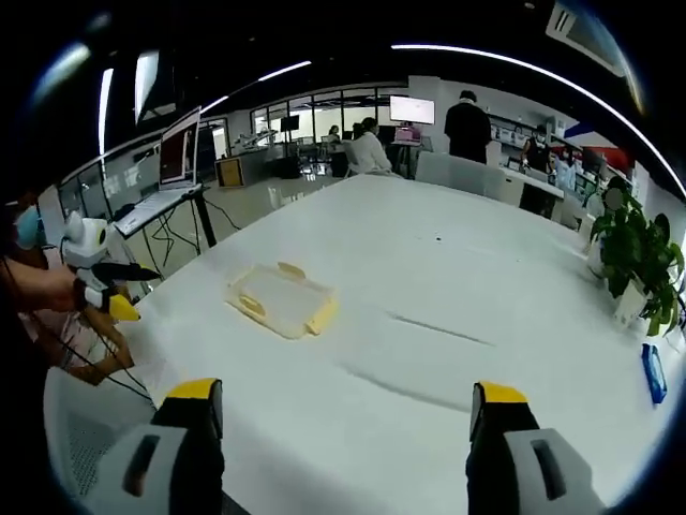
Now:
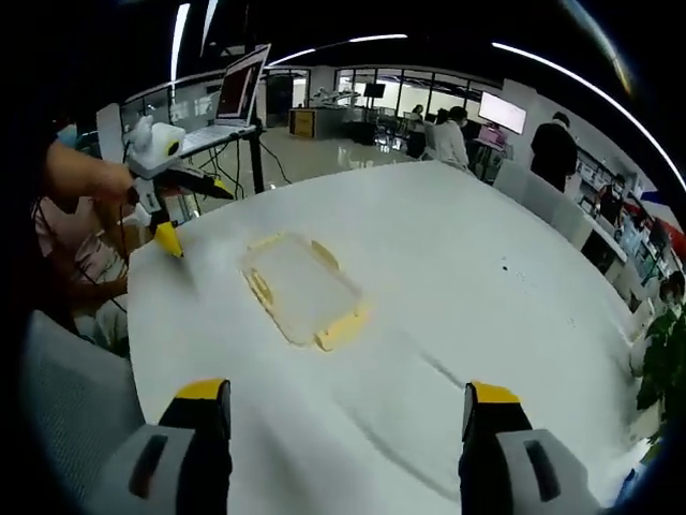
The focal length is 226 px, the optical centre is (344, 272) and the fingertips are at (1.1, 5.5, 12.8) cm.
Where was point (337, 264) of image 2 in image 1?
[303, 274]
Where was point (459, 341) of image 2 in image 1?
[419, 299]
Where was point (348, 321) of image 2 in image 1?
[326, 309]
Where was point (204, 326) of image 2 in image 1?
[213, 350]
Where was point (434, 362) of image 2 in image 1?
[404, 318]
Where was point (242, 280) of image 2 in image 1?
[232, 309]
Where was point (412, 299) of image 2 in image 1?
[370, 282]
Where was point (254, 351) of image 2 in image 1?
[260, 352]
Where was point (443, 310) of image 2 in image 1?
[398, 282]
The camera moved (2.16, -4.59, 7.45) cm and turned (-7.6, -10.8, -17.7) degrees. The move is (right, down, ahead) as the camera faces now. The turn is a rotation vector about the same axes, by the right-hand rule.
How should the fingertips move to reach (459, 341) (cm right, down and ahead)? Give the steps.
Same point in image 1: (419, 299)
Lens distortion: too large to triangulate
Estimated depth ≈ 25.0 cm
Right of the camera ≈ 14.6 cm
Down from the camera ≈ 8.7 cm
Offset = (right, down, depth) − fingertips = (14.6, 8.7, 25.0) − (1.1, 5.5, 12.8) = (13.5, 3.2, 12.2) cm
Would closing now pinch that exact spot? no
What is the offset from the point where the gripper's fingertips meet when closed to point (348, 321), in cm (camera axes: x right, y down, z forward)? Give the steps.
Same point in image 1: (326, 309)
Lens distortion: small
Corrected for the turn = (326, 309) rotated by (7.6, 10.8, 17.7) degrees = (362, 278)
Disparity in y = 278 − 321 = -43 px
Pixels from centre = 278 − 272 = 6 px
Depth = (focal length × move down − pixels from centre × move ahead) ÷ disparity = (226 × (-4.59) − 6 × 7.45) ÷ (-43) = (-1037.34 − 44.7) ÷ (-43) = -1082.04 ÷ (-43) = 25.2 cm
Right of the camera = (x − centre x) × depth ÷ focal length = (348 − 344) × 25.2 ÷ 226 = 0.4 cm
Down from the camera = (y − centre y) × depth ÷ focal length = (321 − 272) × 25.2 ÷ 226 = 5.5 cm
Offset = (right, down, depth) − fingertips = (0.4, 5.5, 25.2) − (1.1, 5.5, 12.8) = (-0.7, 0.0, 12.4) cm
Would closing now pinch that exact spot? no
